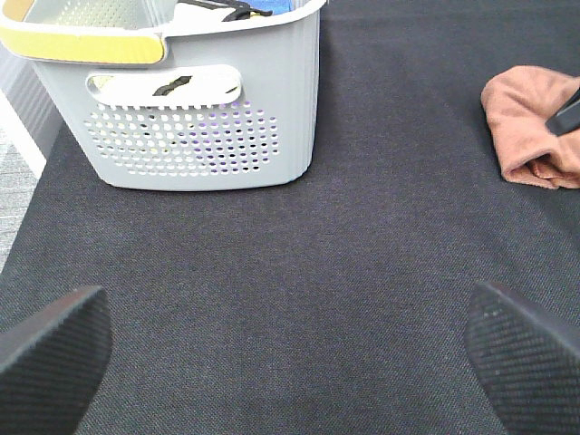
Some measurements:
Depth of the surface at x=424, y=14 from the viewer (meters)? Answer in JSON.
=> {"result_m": 0.62}
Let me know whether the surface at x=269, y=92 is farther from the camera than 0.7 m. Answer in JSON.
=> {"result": false}
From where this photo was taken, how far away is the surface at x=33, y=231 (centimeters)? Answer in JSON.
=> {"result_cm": 42}
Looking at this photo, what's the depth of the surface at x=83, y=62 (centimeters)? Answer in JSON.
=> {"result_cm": 31}
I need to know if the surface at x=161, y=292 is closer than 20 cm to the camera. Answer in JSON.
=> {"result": false}
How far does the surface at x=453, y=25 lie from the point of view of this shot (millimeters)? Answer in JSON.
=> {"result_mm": 601}
